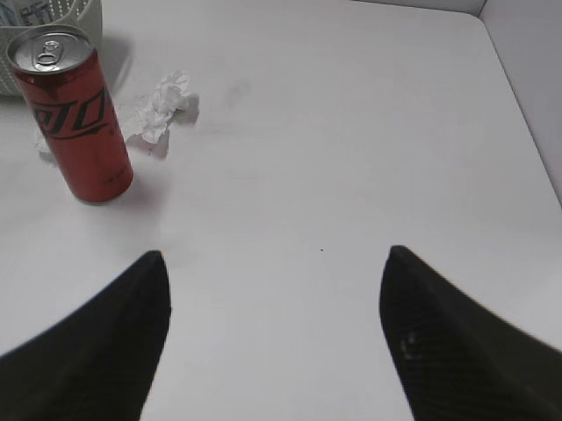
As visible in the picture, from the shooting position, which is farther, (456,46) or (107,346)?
(456,46)

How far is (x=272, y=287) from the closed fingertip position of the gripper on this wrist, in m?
0.23

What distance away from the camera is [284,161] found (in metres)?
0.43

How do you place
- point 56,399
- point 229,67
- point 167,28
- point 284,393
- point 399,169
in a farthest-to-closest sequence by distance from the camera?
point 167,28, point 229,67, point 399,169, point 284,393, point 56,399

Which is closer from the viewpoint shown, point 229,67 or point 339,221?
point 339,221

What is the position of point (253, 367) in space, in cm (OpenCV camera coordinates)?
(-2.1, 12.2, 30.4)

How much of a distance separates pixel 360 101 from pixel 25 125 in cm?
35.6

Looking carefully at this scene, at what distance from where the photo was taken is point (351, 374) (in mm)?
305

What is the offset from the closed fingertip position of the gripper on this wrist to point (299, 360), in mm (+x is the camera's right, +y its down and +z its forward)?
(13, 93, 188)

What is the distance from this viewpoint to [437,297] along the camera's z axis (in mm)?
91

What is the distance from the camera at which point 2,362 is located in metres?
0.07

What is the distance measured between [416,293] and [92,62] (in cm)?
27.7

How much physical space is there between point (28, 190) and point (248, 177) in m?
0.20

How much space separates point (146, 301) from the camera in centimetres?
10.0

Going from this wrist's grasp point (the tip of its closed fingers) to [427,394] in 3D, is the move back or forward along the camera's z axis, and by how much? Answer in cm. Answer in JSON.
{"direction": "back", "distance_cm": 2.8}

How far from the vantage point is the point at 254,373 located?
11.87 inches

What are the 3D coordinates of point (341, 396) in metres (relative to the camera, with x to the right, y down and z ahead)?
(0.040, 0.138, 0.296)

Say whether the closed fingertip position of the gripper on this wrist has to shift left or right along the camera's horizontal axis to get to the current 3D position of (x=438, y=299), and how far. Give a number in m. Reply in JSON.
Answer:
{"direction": "right", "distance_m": 0.034}

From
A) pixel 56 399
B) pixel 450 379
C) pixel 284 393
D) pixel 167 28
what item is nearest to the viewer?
pixel 56 399

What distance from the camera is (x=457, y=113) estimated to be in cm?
49.4

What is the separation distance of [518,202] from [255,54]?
340 mm

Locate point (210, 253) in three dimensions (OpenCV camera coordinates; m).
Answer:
(-0.061, 0.050, 0.359)

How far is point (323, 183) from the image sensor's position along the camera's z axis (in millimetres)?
415

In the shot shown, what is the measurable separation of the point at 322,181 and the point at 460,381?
343 mm

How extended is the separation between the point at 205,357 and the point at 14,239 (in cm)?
18.9

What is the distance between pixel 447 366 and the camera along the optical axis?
0.272 ft

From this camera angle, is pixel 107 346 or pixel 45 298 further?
pixel 45 298
